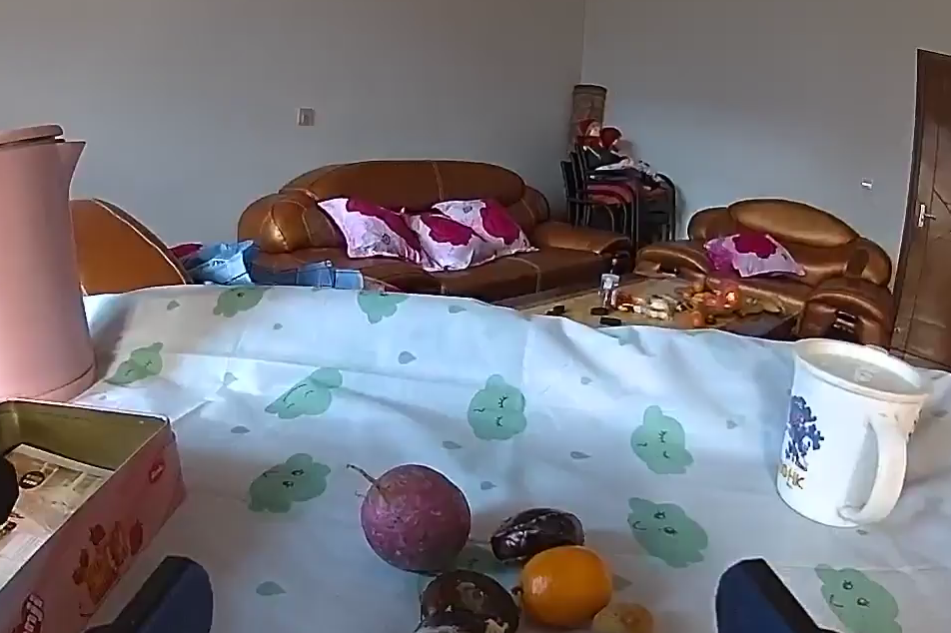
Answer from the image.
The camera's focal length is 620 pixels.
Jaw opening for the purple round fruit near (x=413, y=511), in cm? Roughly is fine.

5

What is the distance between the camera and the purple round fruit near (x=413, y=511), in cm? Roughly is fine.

27

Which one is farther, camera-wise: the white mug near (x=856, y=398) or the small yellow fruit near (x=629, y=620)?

white mug

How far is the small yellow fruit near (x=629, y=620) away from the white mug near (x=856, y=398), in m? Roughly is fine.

0.19

